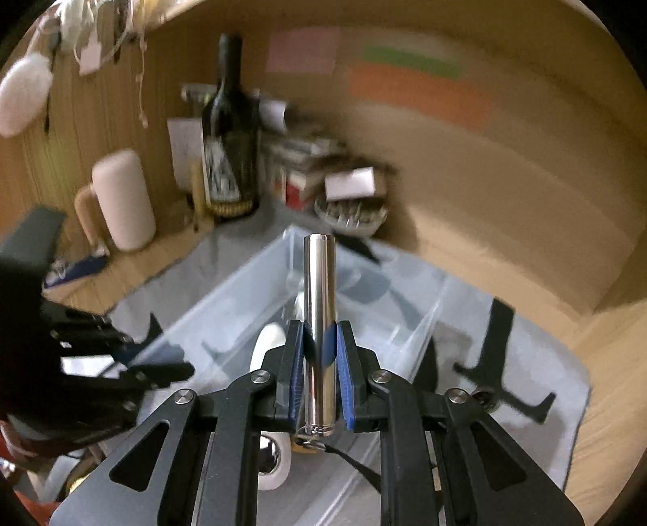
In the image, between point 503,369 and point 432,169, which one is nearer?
point 503,369

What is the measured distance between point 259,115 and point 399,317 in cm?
29.2

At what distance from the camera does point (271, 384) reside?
76 millimetres

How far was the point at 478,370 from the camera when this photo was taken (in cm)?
22.0

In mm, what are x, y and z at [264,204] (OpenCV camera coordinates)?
(-80, -92, 352)

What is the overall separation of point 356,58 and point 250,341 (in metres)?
0.404

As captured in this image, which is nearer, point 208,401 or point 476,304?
point 208,401

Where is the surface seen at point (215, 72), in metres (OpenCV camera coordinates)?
(-0.196, -0.368, 0.333)

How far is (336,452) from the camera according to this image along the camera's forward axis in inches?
6.35

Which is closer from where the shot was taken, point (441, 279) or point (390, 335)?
point (390, 335)

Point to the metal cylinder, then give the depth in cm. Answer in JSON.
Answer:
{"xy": [320, 308], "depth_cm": 11.6}

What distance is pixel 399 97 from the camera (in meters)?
0.277

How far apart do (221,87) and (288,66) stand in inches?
7.30

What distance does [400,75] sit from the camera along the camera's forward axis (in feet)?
0.834

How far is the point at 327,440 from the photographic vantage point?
0.169 metres

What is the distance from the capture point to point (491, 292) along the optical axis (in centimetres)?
34.1

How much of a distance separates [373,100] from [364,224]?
19.0 cm

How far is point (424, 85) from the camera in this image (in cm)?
24.6
